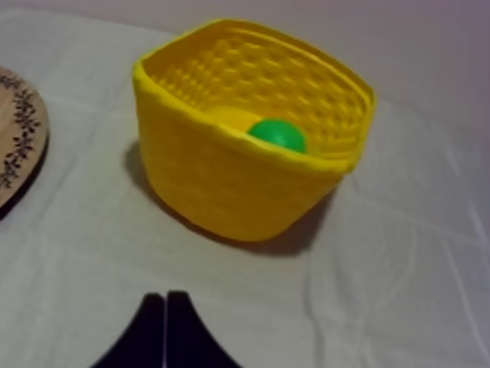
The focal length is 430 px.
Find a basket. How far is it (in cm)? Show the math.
Location: (224, 180)
Endpoints: (132, 75), (340, 179)
Apparent size = √((340 - 132)² + (179 - 75)²) = 233 px
Real size ≈ 16.3 cm
Depth = focal length · real size / apparent size = 430 · 16.3 / 233 = 30.1 cm
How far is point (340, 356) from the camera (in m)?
0.292
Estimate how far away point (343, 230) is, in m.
0.387
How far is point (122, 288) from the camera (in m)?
0.299
